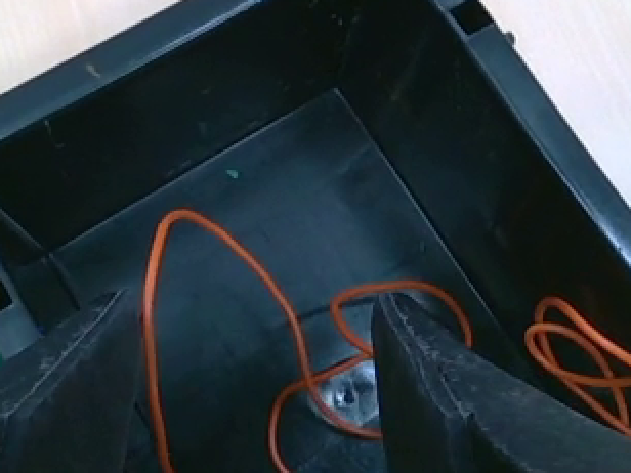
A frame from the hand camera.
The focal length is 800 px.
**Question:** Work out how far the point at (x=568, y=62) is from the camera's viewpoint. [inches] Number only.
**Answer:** 10.0

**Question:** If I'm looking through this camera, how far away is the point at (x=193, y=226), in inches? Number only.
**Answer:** 8.9

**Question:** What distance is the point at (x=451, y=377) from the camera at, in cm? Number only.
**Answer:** 9.9

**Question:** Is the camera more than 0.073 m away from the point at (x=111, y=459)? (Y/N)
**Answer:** Y

